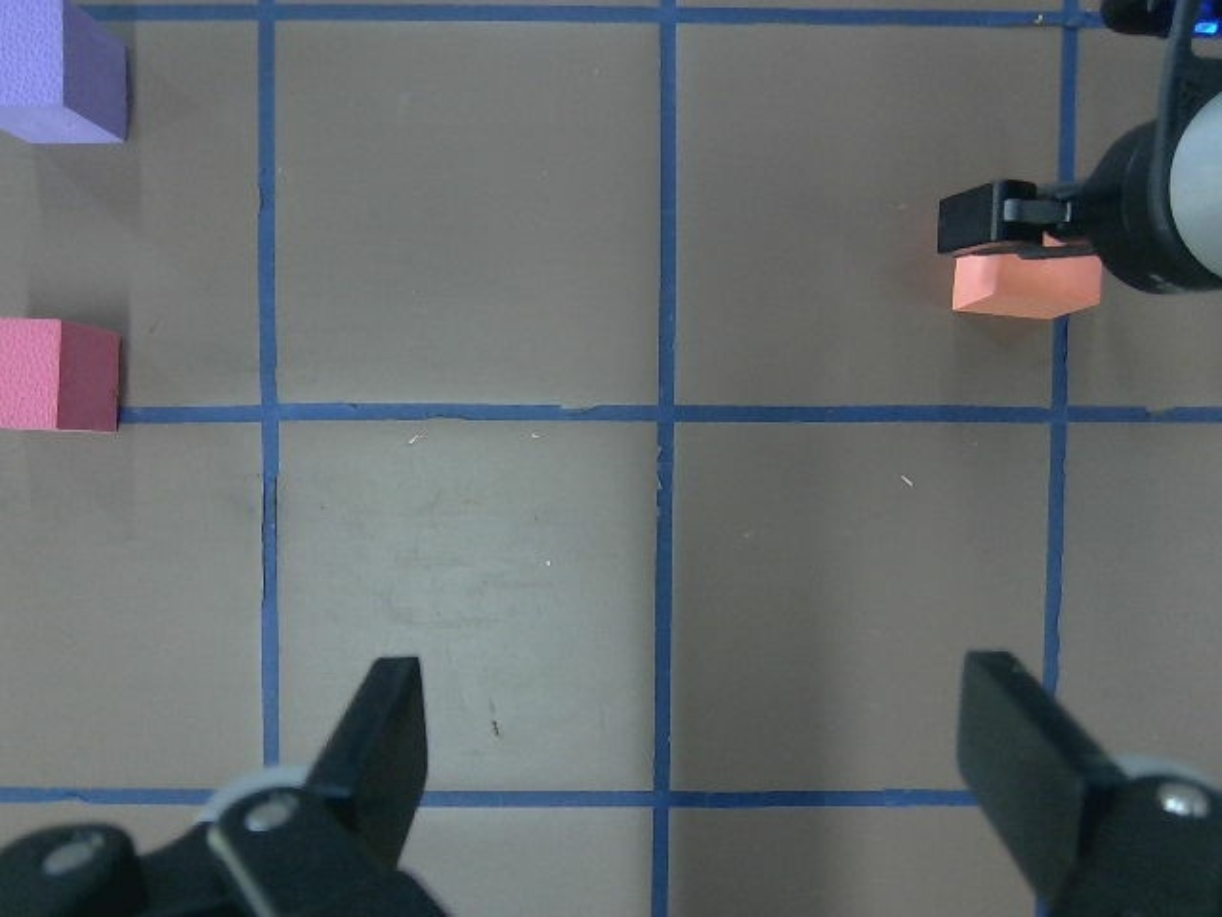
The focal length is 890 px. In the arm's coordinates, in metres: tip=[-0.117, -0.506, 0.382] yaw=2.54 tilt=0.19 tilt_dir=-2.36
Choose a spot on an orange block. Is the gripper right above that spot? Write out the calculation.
Orange block: at (995, 285)
Going straight down, the gripper lands at: (639, 508)
Offset right in the image ≈ 0.190 m
Offset up in the image ≈ 0.121 m
Image right, in the arm's axes = (cos(yaw), sin(yaw)) = (cos(2.54), sin(2.54)) = (-0.824, 0.566)
Image up, in the arm's axes = (-sin(yaw), cos(yaw)) = (-0.566, -0.824)
Move = offset right · image right + offset up · image up = 0.190 · (-0.824, 0.566) + 0.121 · (-0.566, -0.824) = (-0.225, 0.008) m
Goal = tip + move = (-0.117, -0.506) + (-0.225, 0.008) = (-0.342, -0.498) m
Distance to move = √((-0.225)² + 0.008²) = 0.225 m
Lined up (within 0.02 m)? 0.225 ≥ 0.02, so no
